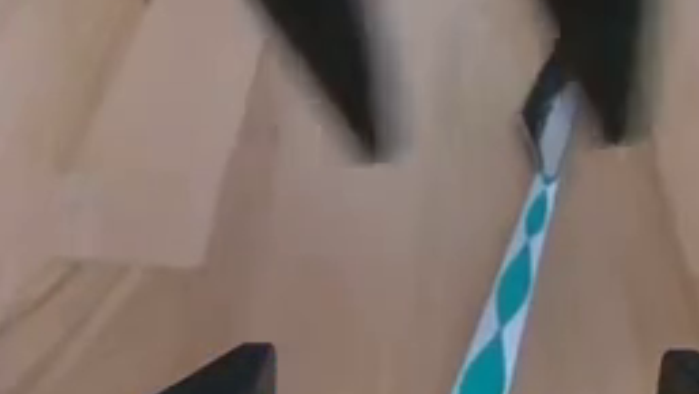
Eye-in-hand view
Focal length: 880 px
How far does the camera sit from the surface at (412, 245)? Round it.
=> 26 cm
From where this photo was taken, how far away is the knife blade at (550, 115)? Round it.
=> 31 cm
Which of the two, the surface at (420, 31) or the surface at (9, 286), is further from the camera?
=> the surface at (420, 31)
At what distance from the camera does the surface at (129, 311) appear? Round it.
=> 23 cm
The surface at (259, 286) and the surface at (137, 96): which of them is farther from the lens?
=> the surface at (137, 96)
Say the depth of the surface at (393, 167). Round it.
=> 28 cm
